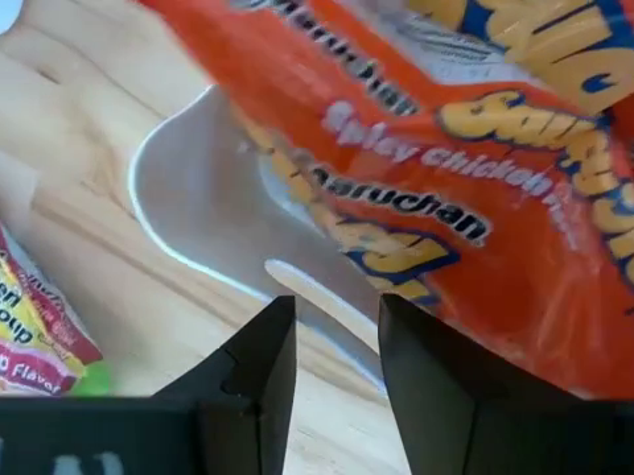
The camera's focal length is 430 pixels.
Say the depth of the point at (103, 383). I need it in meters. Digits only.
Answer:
0.217
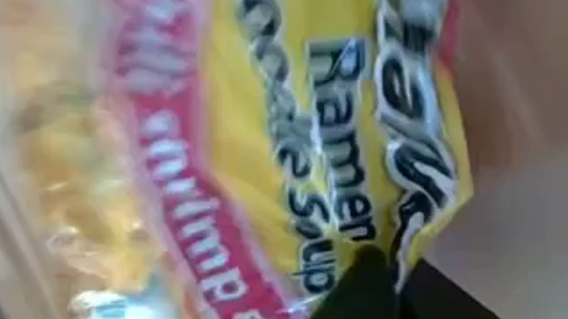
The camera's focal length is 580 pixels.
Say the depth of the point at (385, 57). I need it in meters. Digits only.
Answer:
0.097
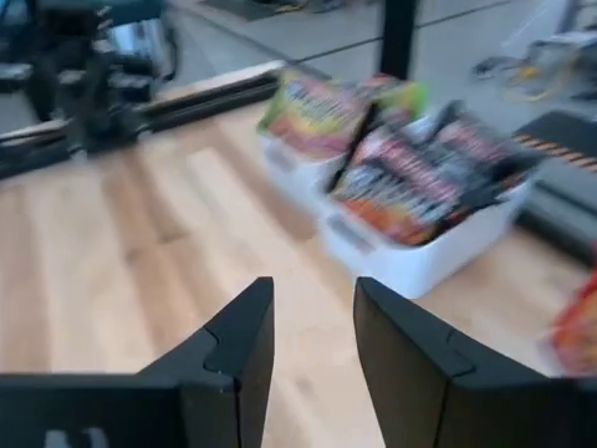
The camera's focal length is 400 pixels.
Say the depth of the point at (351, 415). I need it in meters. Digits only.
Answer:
0.328
